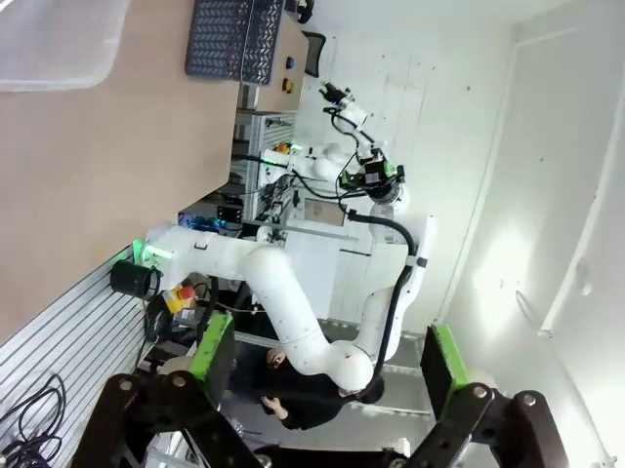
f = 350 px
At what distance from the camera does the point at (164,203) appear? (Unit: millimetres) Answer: Maybe 685 mm.
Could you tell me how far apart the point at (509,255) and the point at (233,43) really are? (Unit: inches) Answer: Just about 127.3 in.
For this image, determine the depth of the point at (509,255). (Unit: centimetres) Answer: Roughly 305.3 cm.
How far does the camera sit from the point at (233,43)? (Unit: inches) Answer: Close to 24.2 in.
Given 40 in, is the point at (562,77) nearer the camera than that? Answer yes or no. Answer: no
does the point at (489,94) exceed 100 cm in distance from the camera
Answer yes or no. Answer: yes
